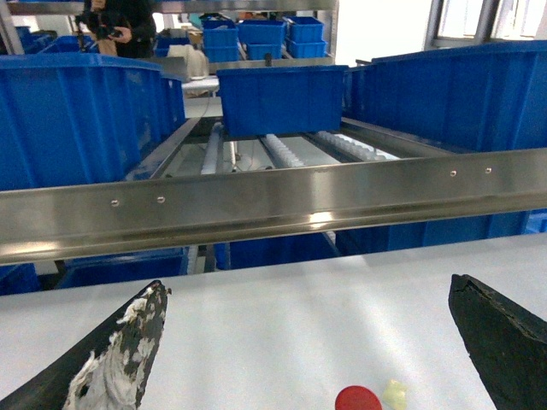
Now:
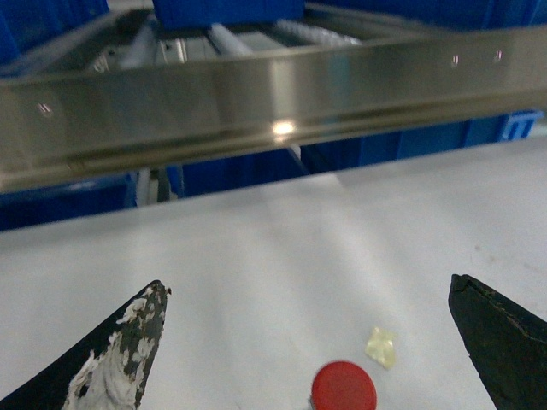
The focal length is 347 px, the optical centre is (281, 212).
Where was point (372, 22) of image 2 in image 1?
[394, 138]
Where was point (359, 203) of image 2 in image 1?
[381, 280]
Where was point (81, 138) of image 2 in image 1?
[177, 218]
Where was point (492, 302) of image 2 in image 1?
on the gripper
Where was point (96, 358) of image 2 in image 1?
on the gripper
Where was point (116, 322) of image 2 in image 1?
on the gripper
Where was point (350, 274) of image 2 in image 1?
[372, 337]
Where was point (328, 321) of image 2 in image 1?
[351, 372]
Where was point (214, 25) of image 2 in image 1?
[268, 135]
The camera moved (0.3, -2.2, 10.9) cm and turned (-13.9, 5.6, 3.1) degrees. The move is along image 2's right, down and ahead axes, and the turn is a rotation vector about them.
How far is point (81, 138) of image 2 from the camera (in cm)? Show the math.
Match in image 1: (177, 218)
Lens distortion: small
With the camera's turn undone = (177, 218) rotated by (13.9, -5.6, -3.1) degrees = (134, 138)
Disparity in x = 134 - 81 = 53 px
Pixels from centre = 134 - 281 = -147 px
Depth = (focal length * move right - pixels from centre * move ahead) / disparity = (347 * 0.3 - (-147) * 10.9) / 53 = (104.1 - (-1602.3)) / 53 = 1706.4 / 53 = 32.2 cm
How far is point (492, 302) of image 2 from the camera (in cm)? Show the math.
Match in image 1: it moves with the camera, so can't triangulate
Estimated depth ~ 8.5 cm
